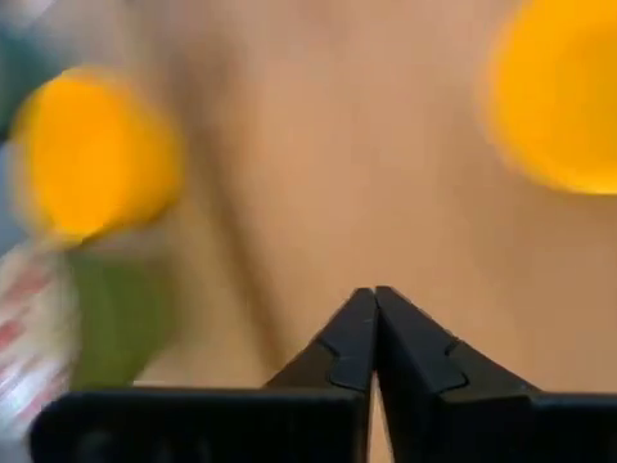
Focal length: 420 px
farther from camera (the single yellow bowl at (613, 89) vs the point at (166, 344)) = point at (166, 344)
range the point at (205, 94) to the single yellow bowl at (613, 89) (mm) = 305
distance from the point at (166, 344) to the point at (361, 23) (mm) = 291
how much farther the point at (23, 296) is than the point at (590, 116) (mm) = 67
